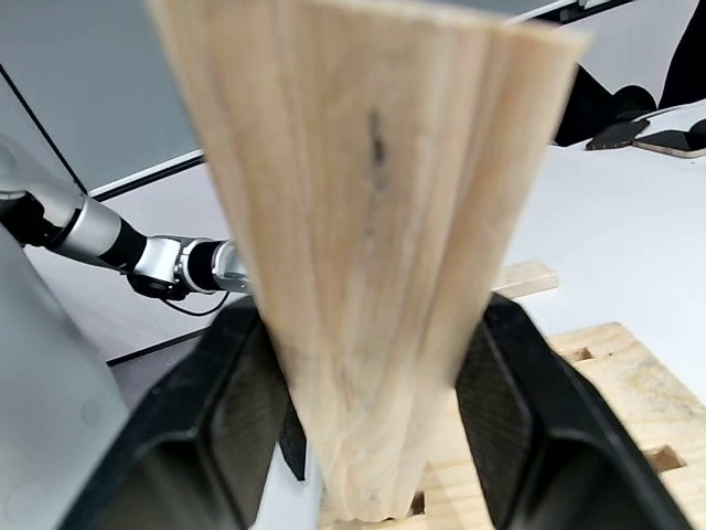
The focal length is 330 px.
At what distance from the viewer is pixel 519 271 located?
0.362 meters

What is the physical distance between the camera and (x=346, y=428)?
0.088 m

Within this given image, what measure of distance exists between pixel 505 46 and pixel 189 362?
69mm

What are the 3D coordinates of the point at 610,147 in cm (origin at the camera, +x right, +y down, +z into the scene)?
(47.5, -25.1, 62.8)

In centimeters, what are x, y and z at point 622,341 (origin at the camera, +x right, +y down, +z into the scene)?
(19.0, 4.4, 24.0)

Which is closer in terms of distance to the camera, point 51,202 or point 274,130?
point 274,130

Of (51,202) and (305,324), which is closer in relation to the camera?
(305,324)

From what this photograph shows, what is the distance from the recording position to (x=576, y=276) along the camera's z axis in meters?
0.359

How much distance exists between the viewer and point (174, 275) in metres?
0.388

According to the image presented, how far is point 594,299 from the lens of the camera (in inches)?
12.68

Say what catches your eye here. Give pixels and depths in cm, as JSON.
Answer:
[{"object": "leg", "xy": [364, 220], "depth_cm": 5.6}]

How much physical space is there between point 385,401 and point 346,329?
25 mm

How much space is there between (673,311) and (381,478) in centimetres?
31.1

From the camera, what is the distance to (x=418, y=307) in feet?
0.202

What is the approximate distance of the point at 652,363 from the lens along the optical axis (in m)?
0.219

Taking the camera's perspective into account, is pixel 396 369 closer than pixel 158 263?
Yes

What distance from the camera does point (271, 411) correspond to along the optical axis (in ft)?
0.232

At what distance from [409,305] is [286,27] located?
0.045m
